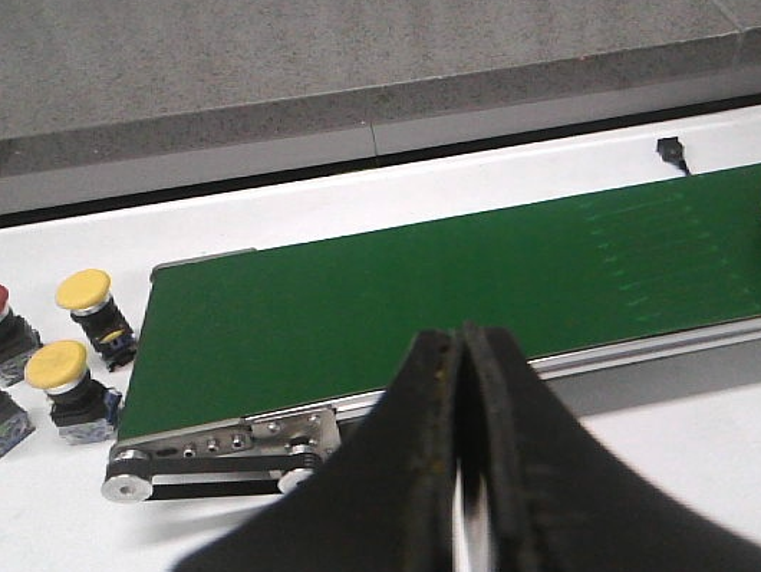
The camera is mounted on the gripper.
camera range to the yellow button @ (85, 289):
51.3 cm
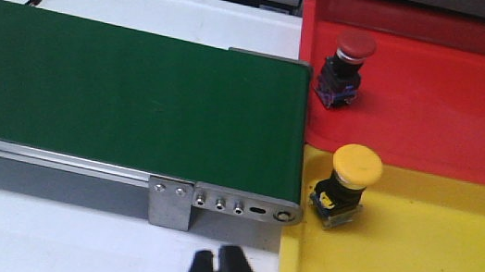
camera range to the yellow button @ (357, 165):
34.3 cm
